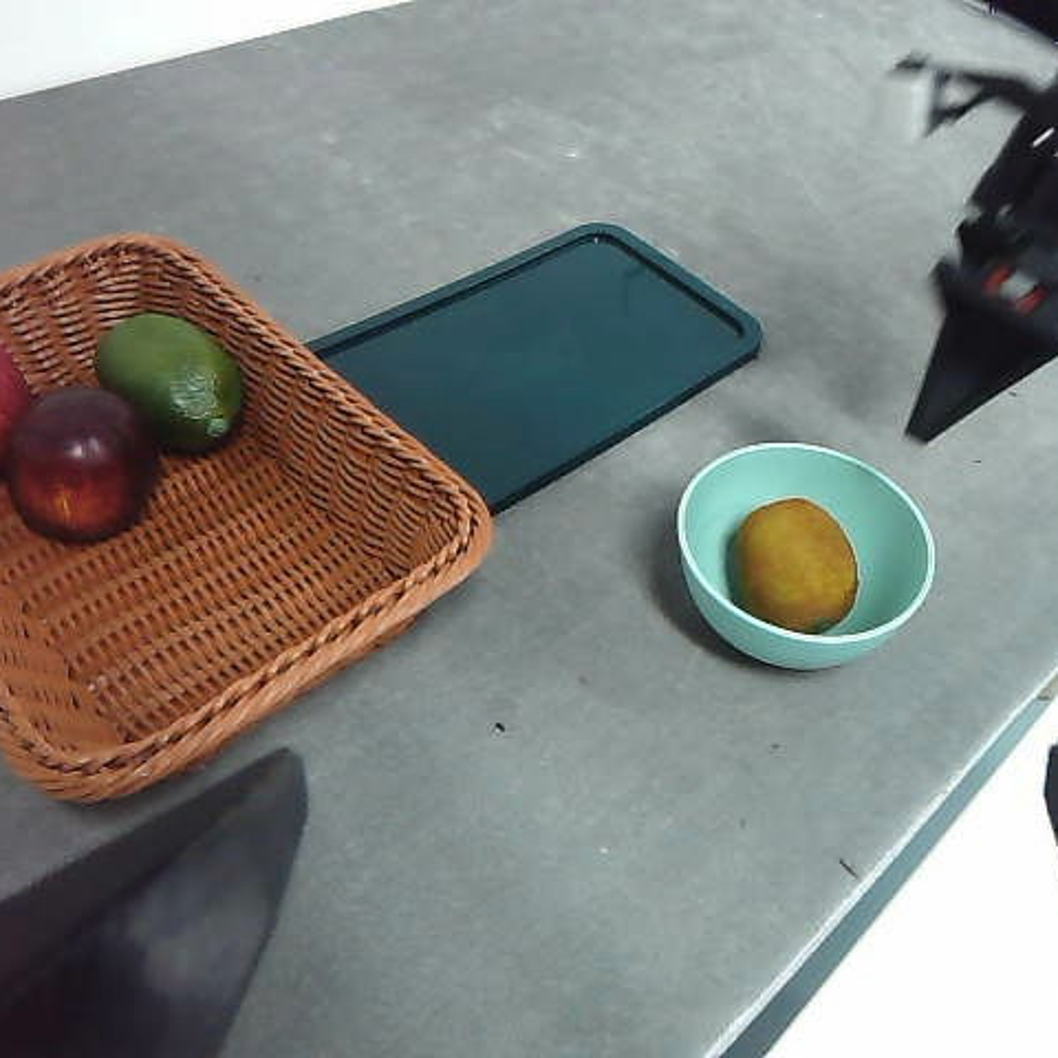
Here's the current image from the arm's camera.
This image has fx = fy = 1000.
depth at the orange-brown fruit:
46.6 centimetres
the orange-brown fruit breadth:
5.6 centimetres
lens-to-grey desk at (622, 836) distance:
41.1 centimetres
